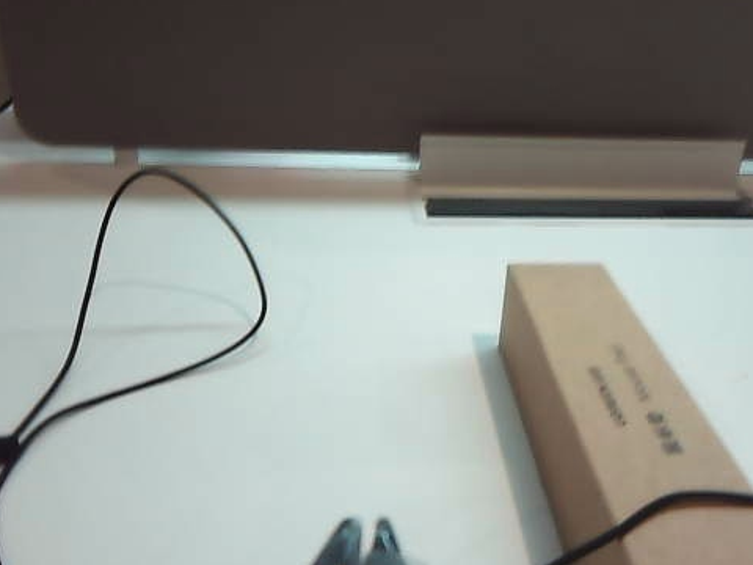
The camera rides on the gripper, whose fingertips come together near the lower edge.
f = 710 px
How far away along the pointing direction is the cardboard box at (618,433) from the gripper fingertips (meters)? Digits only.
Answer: 0.184
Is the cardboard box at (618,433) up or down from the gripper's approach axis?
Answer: down
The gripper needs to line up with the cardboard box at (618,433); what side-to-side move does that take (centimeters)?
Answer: 9.2 right
